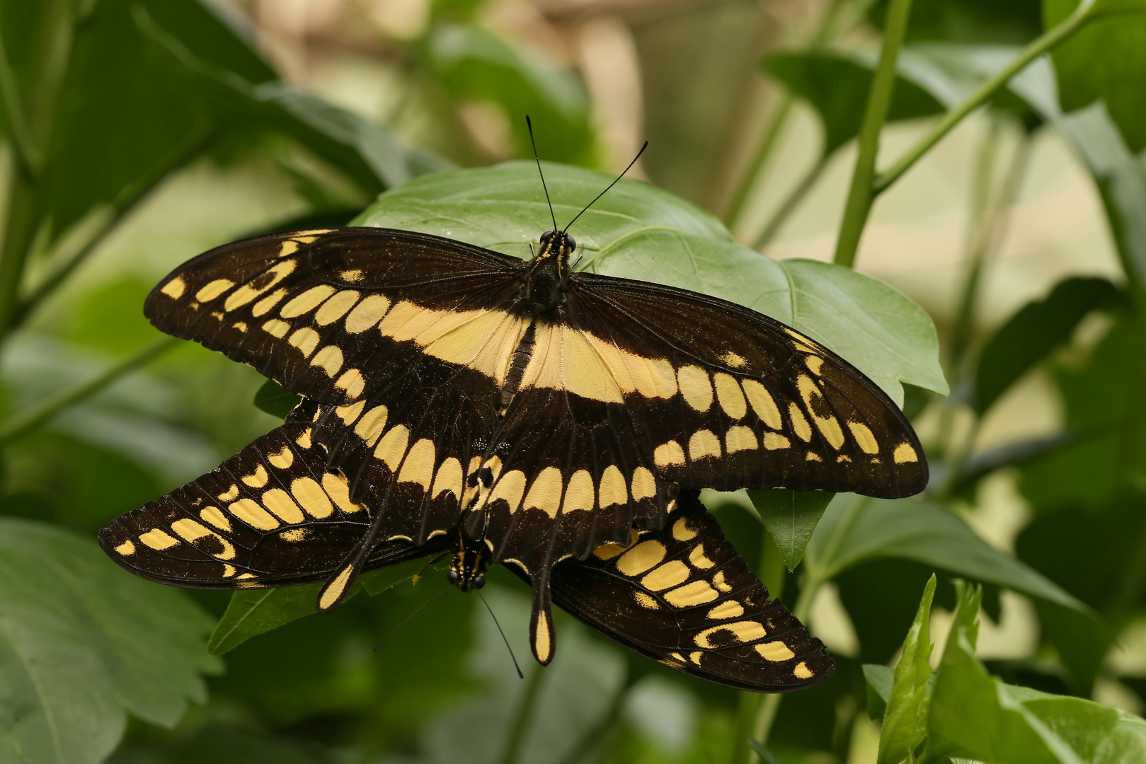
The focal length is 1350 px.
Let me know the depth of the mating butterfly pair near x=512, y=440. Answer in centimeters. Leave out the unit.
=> 19.5
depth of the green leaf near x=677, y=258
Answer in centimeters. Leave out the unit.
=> 18.6
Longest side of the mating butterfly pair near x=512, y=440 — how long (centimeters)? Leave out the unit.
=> 11.1
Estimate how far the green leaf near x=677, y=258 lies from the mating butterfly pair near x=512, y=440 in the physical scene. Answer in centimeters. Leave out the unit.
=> 3.5
